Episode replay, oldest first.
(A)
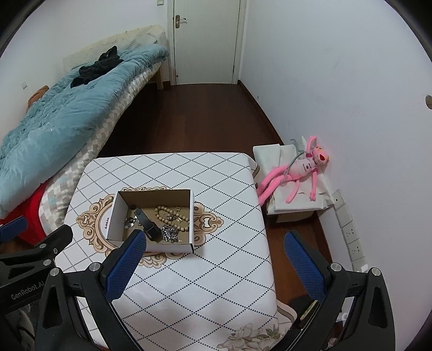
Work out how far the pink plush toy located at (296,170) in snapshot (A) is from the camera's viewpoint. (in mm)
roughly 747 mm
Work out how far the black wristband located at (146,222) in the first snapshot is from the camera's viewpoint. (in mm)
roughly 310 mm
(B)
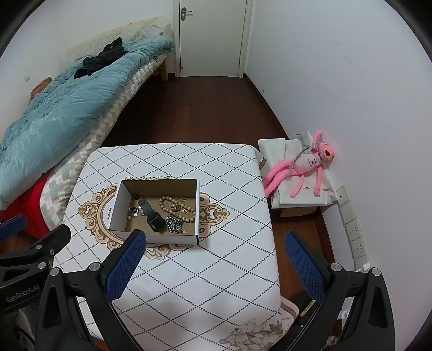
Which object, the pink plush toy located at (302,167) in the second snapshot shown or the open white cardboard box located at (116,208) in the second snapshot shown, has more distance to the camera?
the pink plush toy
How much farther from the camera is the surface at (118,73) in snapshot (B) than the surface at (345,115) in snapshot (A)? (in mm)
156 mm
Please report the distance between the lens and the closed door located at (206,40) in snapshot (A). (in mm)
roughly 1453 mm
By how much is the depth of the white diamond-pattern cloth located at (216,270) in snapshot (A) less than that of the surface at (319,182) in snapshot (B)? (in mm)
369 mm
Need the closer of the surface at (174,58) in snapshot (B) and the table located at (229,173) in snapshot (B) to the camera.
the table located at (229,173) in snapshot (B)
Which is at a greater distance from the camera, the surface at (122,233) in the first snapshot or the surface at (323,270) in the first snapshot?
the surface at (122,233) in the first snapshot
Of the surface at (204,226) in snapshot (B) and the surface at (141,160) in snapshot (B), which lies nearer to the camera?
the surface at (204,226) in snapshot (B)
